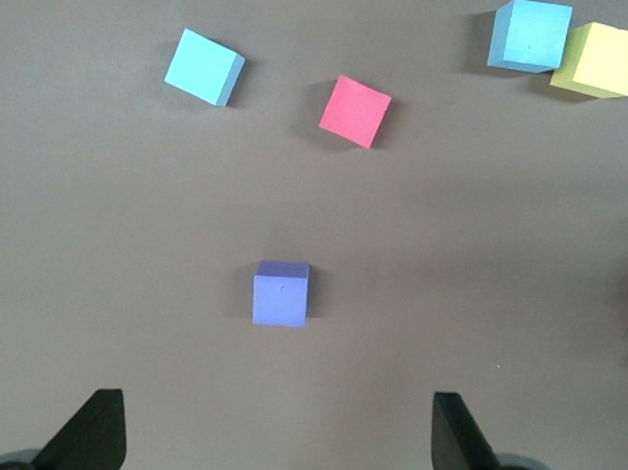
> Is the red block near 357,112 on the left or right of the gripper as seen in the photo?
The red block near 357,112? right.
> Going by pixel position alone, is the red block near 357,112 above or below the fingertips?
In the picture, the red block near 357,112 is above the fingertips.
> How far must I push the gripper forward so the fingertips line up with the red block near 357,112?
40.2 centimeters.
